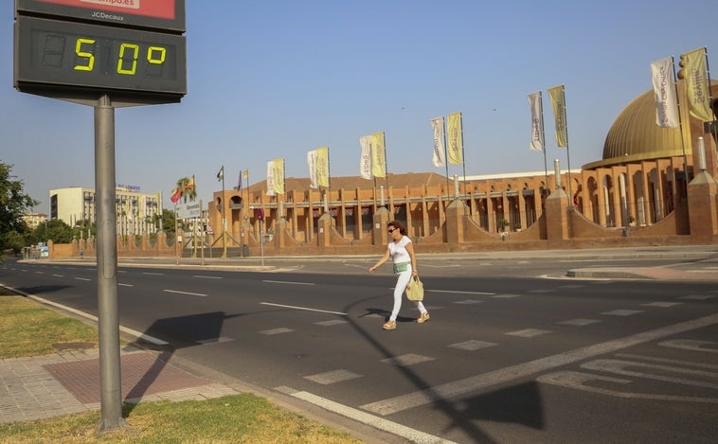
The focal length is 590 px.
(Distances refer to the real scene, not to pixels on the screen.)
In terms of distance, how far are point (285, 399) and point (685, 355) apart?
485 centimetres

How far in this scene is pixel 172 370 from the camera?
25.3ft

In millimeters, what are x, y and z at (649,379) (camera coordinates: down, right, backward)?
(1657, 3059, -6203)

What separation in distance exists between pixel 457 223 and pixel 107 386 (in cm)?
3717

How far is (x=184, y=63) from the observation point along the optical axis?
5.44 meters

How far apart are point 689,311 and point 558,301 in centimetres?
286

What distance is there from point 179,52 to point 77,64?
0.89m

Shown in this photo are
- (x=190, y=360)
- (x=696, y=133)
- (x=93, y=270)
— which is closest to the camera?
(x=190, y=360)

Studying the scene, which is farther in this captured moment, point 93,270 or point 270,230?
point 270,230

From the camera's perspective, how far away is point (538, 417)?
203 inches

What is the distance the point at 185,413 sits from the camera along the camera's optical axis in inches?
213

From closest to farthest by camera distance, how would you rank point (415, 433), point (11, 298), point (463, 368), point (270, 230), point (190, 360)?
point (415, 433) → point (463, 368) → point (190, 360) → point (11, 298) → point (270, 230)

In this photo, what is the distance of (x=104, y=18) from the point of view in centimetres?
510

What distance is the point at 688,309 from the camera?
10664mm

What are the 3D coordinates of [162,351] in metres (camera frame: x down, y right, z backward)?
(2.06, -3.12, -9.34)

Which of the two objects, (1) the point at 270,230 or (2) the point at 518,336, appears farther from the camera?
(1) the point at 270,230

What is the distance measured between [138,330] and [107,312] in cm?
722

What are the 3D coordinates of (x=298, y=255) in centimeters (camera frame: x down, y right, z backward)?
(306, -555, -5434)

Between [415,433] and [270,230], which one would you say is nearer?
[415,433]

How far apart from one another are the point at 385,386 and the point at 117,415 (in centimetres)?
280

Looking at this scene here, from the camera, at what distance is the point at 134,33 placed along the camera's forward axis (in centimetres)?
523

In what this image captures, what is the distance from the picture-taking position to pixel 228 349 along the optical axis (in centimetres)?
939

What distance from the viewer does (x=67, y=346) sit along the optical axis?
9.76 metres
